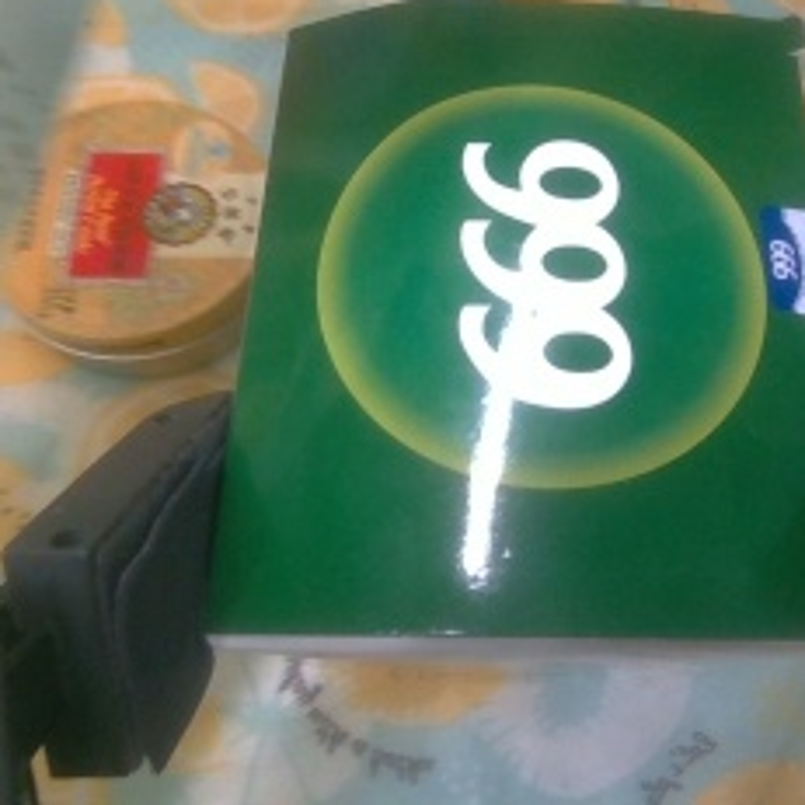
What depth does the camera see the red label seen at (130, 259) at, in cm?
The red label seen at (130, 259) sits about 18.6 cm away.
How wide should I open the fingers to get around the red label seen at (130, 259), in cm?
Around 1.7 cm across.
